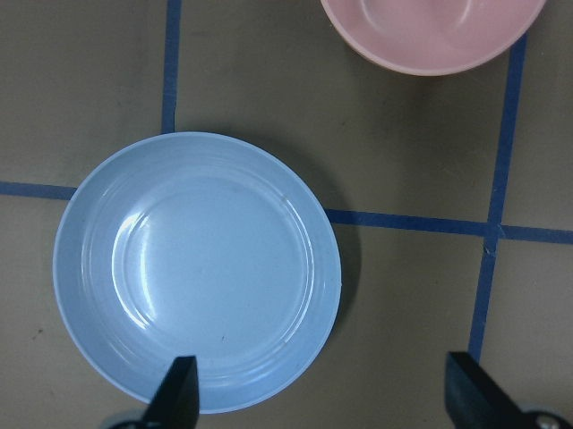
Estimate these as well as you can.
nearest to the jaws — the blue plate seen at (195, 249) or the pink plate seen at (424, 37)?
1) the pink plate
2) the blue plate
2) the blue plate
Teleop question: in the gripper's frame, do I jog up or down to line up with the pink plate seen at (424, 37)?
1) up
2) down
1) up
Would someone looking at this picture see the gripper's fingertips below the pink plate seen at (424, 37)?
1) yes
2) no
1) yes
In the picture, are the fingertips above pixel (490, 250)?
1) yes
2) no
2) no
